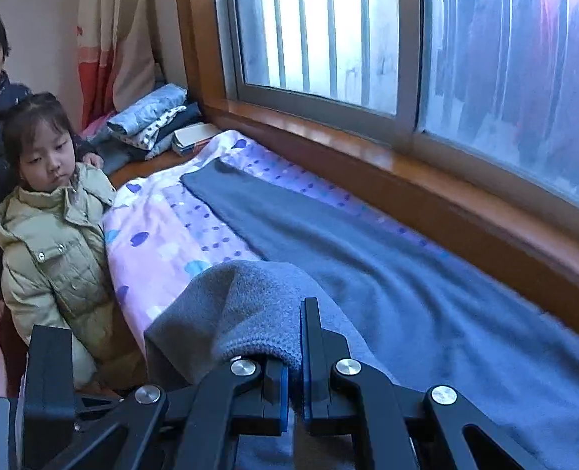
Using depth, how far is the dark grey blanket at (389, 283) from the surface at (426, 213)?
14.8 centimetres

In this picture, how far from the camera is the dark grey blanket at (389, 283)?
38.7 centimetres

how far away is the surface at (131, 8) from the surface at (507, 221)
152.9 centimetres

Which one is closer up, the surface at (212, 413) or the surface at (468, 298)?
the surface at (212, 413)

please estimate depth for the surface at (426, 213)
45.7 centimetres

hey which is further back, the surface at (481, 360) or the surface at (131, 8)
the surface at (131, 8)

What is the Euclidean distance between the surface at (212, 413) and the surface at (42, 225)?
64.1 centimetres

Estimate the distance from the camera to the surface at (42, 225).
48.0 centimetres

